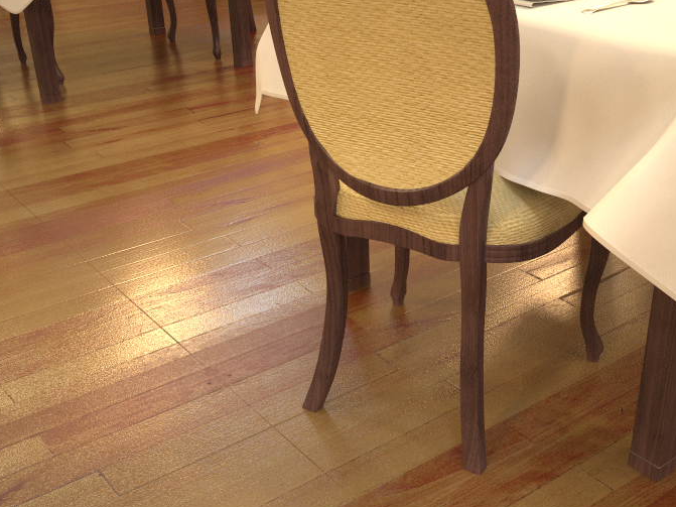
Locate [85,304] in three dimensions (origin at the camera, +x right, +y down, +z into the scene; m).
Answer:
(-0.61, 0.13, 2.21)

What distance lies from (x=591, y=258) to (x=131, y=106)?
8.02 ft

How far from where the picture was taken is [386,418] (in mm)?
1739

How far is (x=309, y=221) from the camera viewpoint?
2.62m

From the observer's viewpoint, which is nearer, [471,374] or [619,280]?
[471,374]

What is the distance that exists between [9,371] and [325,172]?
88cm

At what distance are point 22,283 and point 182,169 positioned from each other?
2.78 feet

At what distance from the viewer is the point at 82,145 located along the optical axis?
3.30 meters

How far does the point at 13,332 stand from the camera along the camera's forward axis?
2106 mm

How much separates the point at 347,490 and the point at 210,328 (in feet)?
2.17

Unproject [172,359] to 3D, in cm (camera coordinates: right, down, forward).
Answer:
(-36, 23, 197)

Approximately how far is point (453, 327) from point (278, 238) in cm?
68

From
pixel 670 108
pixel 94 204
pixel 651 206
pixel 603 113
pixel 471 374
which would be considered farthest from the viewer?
pixel 94 204

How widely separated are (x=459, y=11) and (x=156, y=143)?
220 centimetres

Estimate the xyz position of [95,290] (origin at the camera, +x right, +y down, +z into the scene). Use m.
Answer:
(-0.61, 0.09, 2.28)

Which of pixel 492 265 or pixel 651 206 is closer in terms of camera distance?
pixel 651 206

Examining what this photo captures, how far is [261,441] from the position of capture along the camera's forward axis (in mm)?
1691

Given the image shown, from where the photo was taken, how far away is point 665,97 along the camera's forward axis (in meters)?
1.25

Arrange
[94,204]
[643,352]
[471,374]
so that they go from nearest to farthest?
[471,374]
[643,352]
[94,204]

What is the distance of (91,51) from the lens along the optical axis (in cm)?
462

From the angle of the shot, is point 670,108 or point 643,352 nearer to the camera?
point 670,108

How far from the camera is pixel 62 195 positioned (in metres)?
2.87

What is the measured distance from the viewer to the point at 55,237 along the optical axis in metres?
2.58
